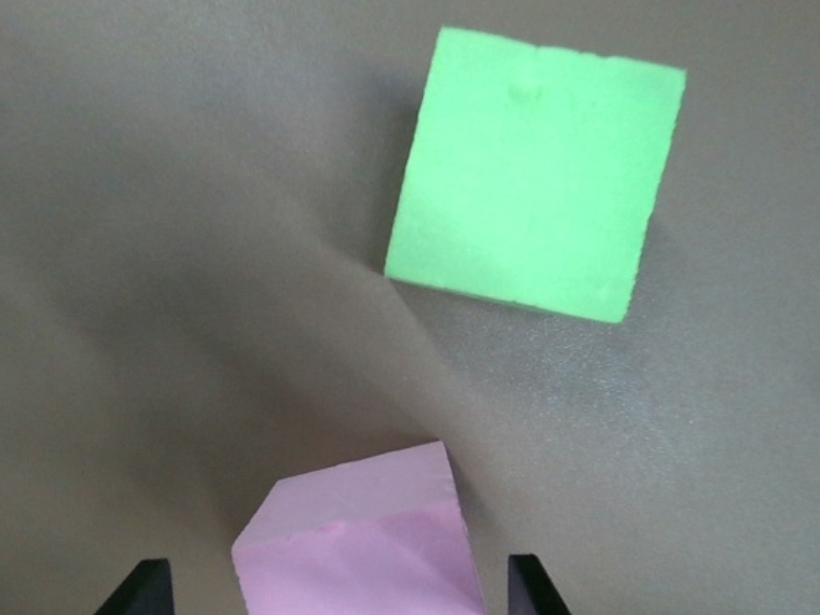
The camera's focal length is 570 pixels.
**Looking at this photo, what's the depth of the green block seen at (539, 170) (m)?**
0.134 metres

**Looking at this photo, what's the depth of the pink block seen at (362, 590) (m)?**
0.143 metres

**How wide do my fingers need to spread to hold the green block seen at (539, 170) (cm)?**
5.9 centimetres

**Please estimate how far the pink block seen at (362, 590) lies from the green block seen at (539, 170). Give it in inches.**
4.4 inches

